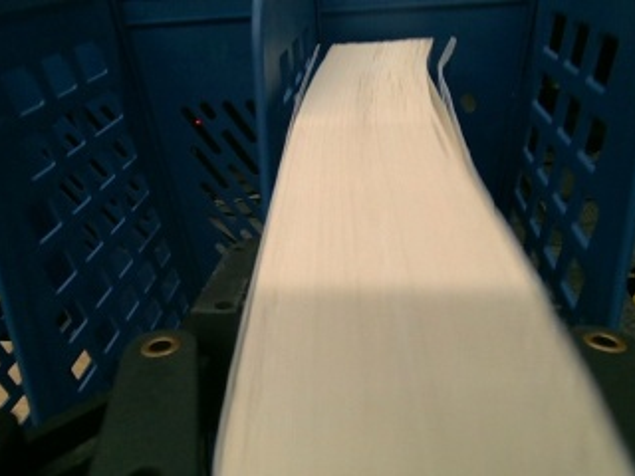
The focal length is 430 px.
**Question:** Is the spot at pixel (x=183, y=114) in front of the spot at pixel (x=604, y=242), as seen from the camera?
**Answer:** no

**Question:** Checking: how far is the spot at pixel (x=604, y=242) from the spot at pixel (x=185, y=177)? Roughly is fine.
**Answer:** 175mm

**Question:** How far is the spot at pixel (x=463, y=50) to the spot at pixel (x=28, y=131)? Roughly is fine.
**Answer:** 155mm

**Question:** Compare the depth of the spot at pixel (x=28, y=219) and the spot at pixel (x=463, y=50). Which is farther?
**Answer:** the spot at pixel (x=463, y=50)

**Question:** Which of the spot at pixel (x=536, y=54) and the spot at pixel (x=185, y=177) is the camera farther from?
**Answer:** the spot at pixel (x=185, y=177)

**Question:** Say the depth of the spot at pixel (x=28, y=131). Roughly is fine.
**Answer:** 136mm

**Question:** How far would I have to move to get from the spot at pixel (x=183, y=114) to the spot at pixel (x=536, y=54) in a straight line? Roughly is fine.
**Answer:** 146mm

